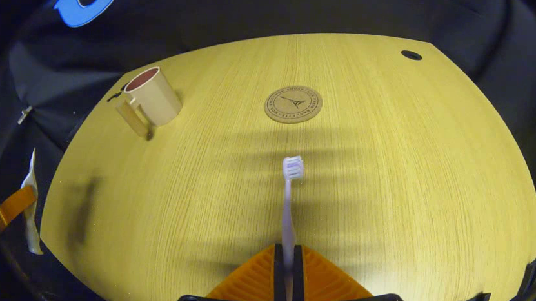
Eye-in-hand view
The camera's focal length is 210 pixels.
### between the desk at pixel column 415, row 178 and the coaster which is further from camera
the coaster

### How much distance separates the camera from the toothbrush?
0.162 m

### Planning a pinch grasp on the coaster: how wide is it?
0.088 m

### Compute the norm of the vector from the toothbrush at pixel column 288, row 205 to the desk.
0.169 m

